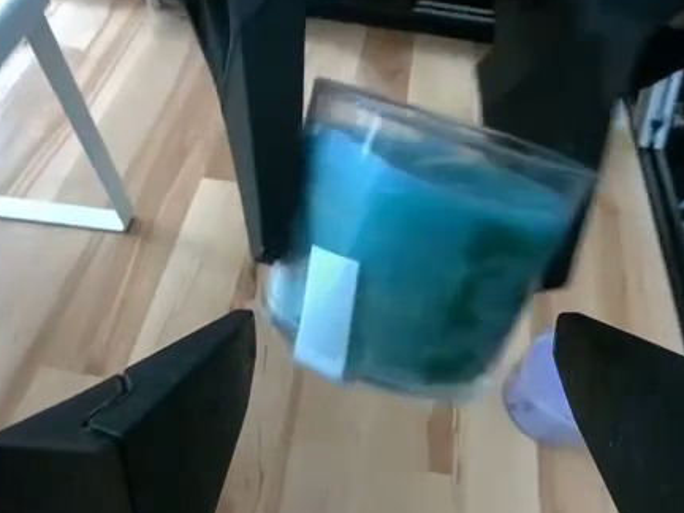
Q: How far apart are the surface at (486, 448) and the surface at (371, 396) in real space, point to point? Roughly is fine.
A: 0.07 meters.
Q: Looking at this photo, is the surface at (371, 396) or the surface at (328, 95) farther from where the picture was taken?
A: The surface at (371, 396).
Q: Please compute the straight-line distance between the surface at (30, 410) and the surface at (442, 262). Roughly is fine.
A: 0.27 meters.
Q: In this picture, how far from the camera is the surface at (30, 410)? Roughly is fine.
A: 0.26 meters.
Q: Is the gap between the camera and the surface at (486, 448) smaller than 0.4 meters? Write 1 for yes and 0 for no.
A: 1
